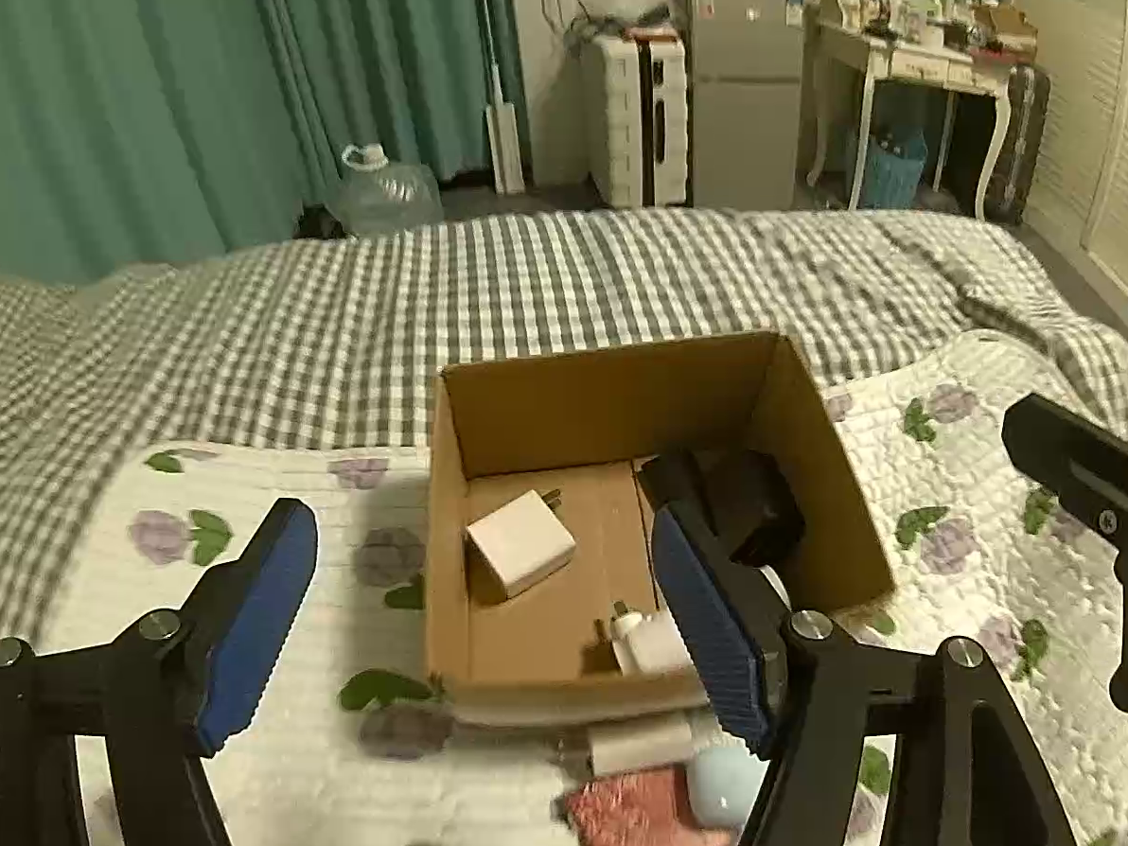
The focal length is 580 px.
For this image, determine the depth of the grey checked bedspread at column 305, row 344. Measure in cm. Roughly 50.1 centimeters.
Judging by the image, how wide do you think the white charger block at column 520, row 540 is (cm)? Somewhere near 5.2 centimeters.
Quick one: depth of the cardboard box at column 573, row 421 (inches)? 14.6 inches or so.
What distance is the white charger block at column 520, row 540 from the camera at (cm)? 34.1 centimeters.
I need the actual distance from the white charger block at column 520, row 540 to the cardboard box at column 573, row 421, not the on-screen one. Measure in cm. Roughly 8.4 centimeters.
